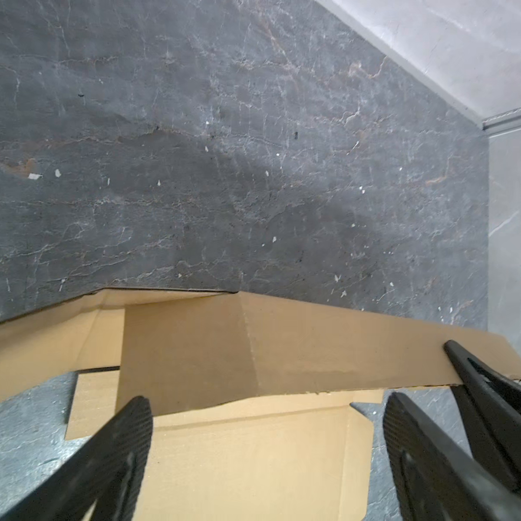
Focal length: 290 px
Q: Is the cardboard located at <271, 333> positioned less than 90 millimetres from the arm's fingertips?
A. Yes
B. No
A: A
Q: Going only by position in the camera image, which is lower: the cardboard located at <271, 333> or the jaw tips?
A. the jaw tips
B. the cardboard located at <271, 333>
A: A
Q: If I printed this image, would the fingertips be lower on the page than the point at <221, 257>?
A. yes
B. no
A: A
